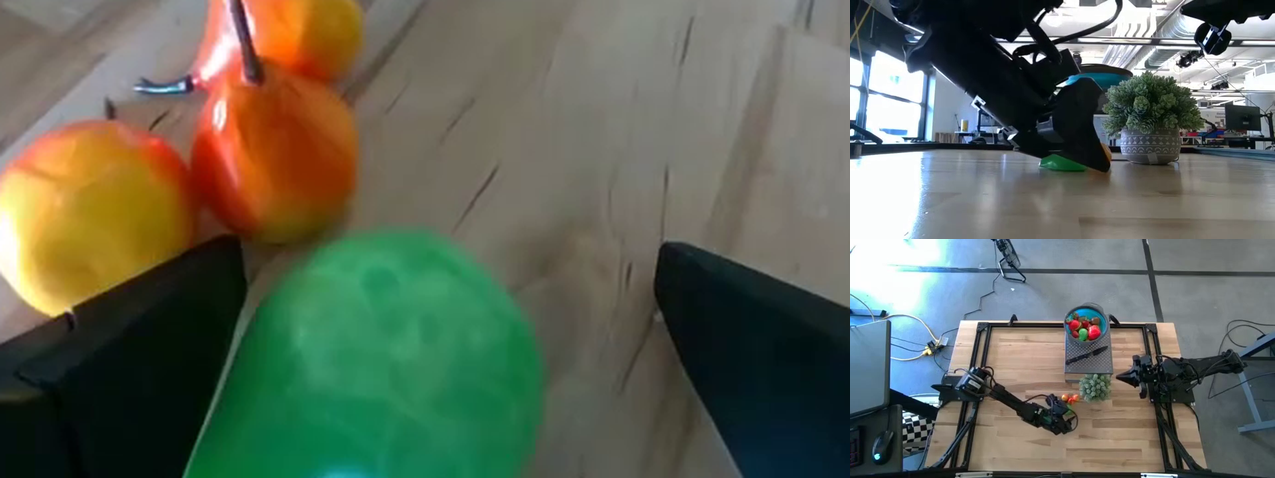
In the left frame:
Relative to my fingers, the green toy fruit at (371, 370) is on my left.
